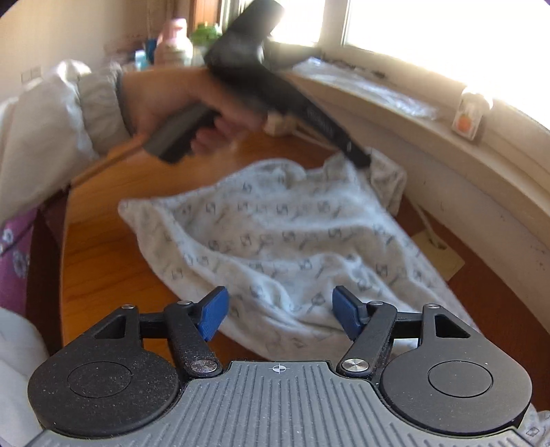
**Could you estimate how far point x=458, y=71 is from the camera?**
around 27.8 cm

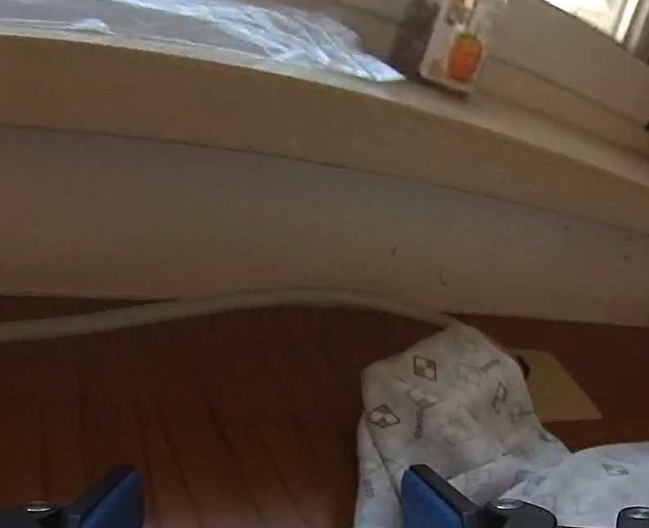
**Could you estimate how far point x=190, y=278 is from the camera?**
around 25.3 cm

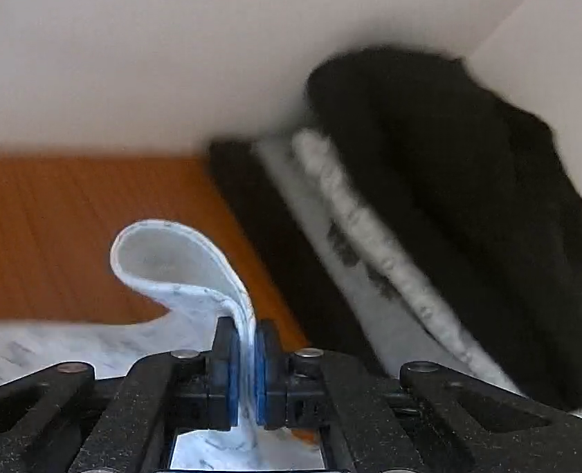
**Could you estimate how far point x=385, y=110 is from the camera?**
around 36.4 cm

